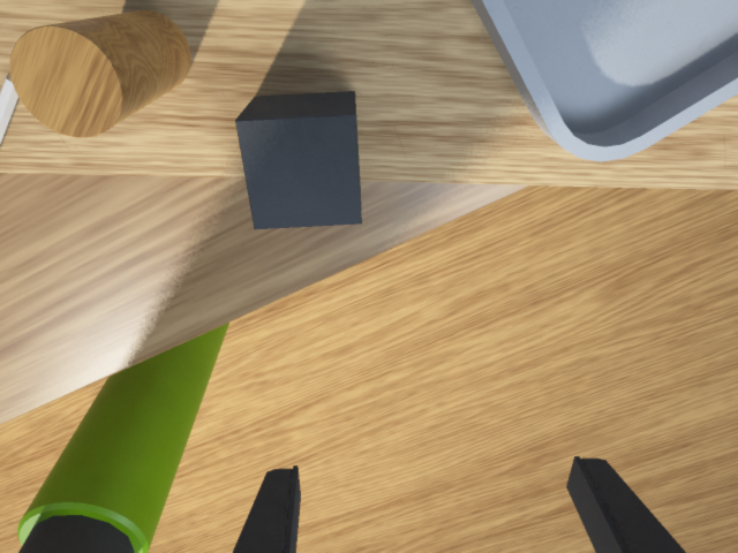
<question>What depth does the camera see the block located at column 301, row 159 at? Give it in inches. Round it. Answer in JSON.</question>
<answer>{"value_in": 8}</answer>
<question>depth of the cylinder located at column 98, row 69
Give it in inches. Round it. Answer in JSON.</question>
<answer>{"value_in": 6}</answer>
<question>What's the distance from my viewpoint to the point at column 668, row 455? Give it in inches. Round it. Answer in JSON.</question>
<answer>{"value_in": 61}</answer>
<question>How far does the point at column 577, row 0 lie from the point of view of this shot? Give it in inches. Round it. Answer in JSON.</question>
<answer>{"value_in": 8}</answer>
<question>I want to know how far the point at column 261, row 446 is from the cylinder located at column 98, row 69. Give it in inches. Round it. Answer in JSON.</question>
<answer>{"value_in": 58}</answer>
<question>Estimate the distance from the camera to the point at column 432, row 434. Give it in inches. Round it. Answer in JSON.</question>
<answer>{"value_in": 58}</answer>
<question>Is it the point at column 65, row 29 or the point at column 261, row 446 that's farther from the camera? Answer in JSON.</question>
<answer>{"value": "point at column 261, row 446"}</answer>
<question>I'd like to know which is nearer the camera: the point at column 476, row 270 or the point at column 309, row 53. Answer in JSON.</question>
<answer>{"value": "point at column 309, row 53"}</answer>
